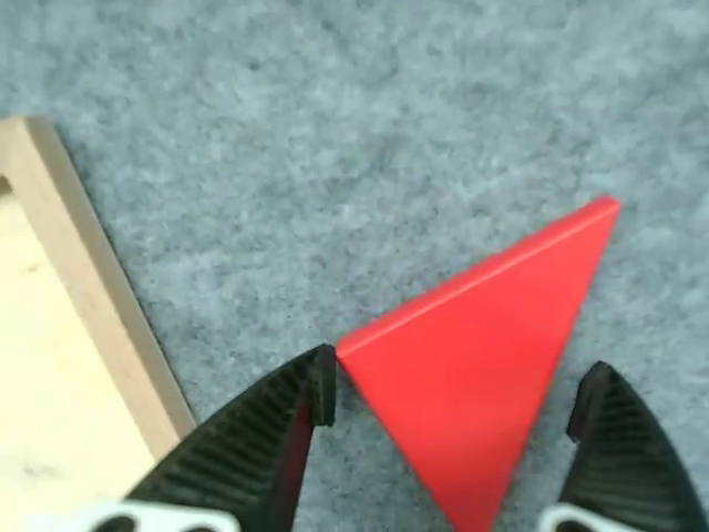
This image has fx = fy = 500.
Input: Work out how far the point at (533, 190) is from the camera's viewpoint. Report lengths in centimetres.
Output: 11.6 centimetres.
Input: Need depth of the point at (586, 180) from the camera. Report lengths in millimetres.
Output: 115 millimetres.
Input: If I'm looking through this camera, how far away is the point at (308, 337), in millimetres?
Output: 130 millimetres.
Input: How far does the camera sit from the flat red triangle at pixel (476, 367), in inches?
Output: 4.8 inches.
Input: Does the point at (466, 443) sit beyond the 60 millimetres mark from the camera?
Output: Yes.
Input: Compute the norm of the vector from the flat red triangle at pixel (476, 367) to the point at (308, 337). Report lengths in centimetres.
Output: 4.3 centimetres.
